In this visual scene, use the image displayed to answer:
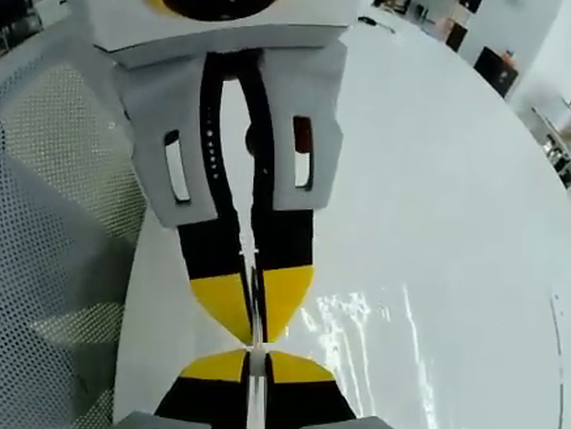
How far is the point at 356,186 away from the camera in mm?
281

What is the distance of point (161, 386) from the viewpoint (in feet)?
0.461

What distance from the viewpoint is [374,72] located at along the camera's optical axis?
1.594 feet

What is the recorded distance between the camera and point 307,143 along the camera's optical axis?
0.305 feet

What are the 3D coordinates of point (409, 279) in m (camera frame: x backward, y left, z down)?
(-0.234, -0.117, 0.059)

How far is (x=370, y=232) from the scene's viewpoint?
0.252 metres

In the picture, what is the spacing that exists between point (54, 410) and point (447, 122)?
66.2cm

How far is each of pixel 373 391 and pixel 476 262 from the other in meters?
0.205

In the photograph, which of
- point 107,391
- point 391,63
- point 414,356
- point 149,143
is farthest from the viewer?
point 391,63

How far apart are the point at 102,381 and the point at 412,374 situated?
239 mm

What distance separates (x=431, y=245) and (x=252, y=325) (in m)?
0.227

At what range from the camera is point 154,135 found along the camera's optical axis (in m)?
0.081

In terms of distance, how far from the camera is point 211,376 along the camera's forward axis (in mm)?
79

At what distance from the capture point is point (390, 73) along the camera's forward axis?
1.674 ft

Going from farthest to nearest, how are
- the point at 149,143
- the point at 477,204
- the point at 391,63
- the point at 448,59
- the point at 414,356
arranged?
the point at 448,59 → the point at 391,63 → the point at 477,204 → the point at 414,356 → the point at 149,143

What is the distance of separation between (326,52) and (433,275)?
0.242 metres

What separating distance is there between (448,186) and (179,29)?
377mm

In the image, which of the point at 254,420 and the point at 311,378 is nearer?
the point at 311,378

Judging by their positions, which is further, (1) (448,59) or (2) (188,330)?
(1) (448,59)

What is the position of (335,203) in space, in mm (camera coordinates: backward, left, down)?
(-261, -48, -10)

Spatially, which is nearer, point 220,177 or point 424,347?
point 220,177

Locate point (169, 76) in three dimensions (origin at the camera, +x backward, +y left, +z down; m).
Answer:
(-0.073, 0.035, -0.044)

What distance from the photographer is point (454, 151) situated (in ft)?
1.304
